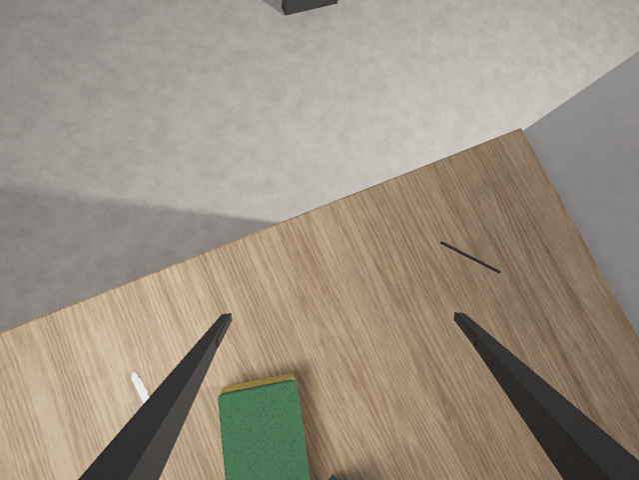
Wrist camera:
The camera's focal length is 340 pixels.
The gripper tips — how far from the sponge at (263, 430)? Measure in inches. approx. 7.0 inches
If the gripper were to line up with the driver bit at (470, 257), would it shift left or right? right
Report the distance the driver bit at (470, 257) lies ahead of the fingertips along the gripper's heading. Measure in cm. approx. 21.8 centimetres
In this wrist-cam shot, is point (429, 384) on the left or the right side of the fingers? right
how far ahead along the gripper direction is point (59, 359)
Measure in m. approx. 0.109 metres
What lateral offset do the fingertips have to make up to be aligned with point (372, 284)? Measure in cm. 4.5 centimetres to the right
